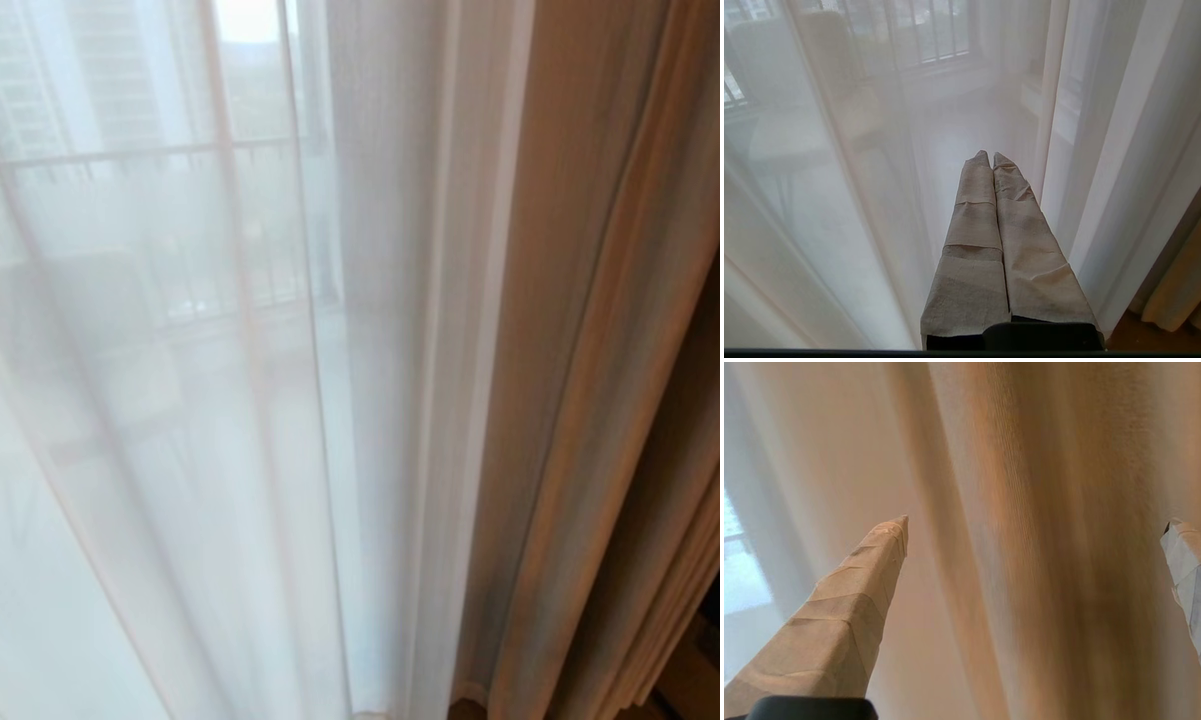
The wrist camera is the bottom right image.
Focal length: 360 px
Q1. Straight-line distance, point (838, 451) to point (772, 399) (metres)?
A1. Around 0.043 m, point to point.

Q2. Has point (779, 497) got more than 0.38 m of space between it and the camera?
A2. no

Q3. Work out how far point (779, 497) is from point (750, 418). (in metres)
A3. I get 0.048 m.

Q4. What's the z-distance of point (756, 412) from the camera (metres)?
A4. 0.222 m or so.

Q5. Say how far point (798, 482) is from point (788, 468). (in metres)
A5. About 0.010 m apart.

